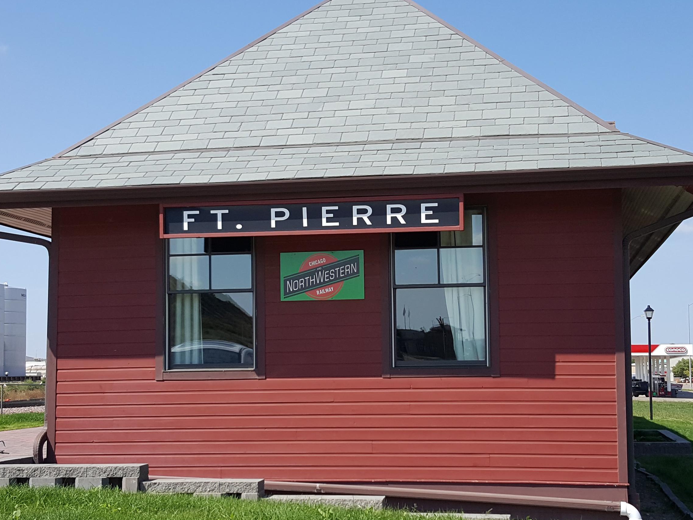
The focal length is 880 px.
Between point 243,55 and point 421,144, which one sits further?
point 243,55

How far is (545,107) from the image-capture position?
33.7 feet

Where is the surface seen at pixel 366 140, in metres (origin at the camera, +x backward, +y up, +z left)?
(-10.15, 1.37, -0.24)

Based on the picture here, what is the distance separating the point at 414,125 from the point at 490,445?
3.76 metres

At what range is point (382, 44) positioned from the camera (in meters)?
11.8

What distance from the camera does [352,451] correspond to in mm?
9566

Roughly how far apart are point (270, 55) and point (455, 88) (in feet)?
8.81

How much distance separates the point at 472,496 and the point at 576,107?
181 inches

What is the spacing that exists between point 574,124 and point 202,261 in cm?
451

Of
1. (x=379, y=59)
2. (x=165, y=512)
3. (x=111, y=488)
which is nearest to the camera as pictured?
(x=165, y=512)

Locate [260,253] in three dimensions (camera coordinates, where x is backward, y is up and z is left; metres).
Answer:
(-9.95, 0.08, 0.97)

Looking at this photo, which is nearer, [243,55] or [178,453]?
[178,453]

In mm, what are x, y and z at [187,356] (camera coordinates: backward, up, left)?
(-10010, -1090, 1797)

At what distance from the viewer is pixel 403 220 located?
9.26 m

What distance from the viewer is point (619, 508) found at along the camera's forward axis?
8.99m

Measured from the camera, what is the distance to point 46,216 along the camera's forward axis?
36.1 ft

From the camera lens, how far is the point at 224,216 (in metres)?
9.54

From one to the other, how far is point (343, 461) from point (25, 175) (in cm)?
484

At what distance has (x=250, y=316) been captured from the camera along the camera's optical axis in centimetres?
993

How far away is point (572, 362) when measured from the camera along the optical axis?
30.4 feet

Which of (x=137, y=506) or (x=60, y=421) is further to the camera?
(x=60, y=421)

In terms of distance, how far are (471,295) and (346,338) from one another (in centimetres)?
145

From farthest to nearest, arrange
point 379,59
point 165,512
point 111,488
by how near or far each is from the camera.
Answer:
point 379,59, point 111,488, point 165,512
